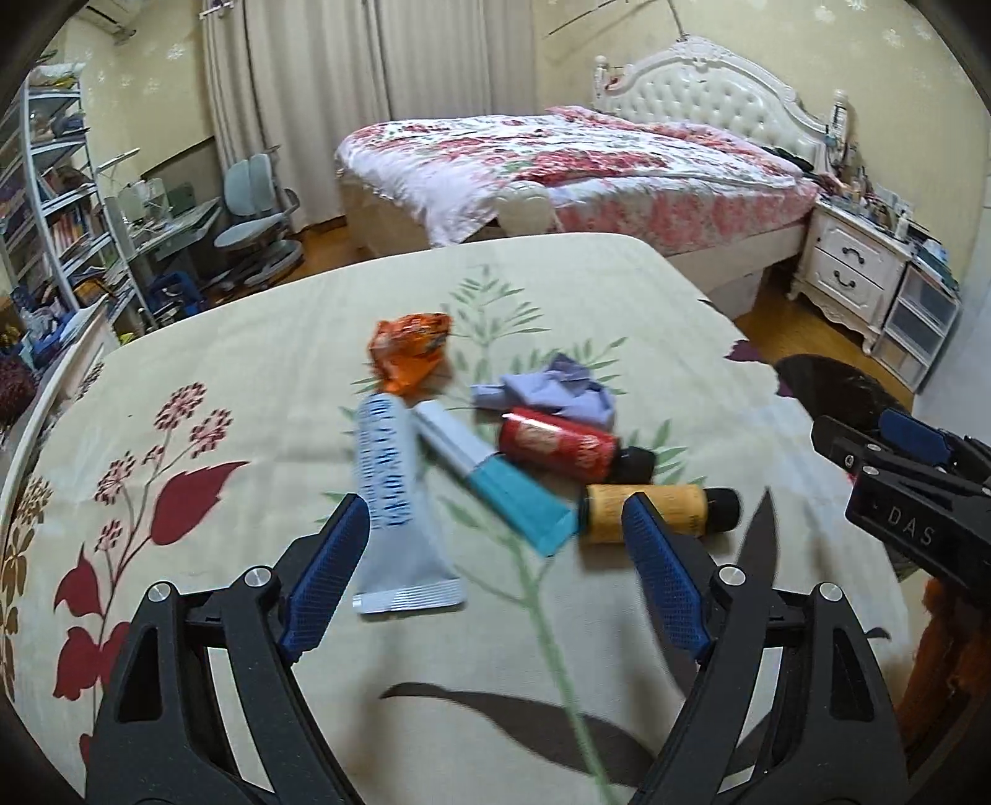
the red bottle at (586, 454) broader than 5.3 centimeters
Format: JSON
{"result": false}
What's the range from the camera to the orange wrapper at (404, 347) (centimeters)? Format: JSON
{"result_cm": 19.3}
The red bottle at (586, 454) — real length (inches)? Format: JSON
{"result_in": 2.7}
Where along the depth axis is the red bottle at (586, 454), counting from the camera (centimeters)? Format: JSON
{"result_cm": 15.5}
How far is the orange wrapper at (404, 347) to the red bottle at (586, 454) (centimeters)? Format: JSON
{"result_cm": 10.5}
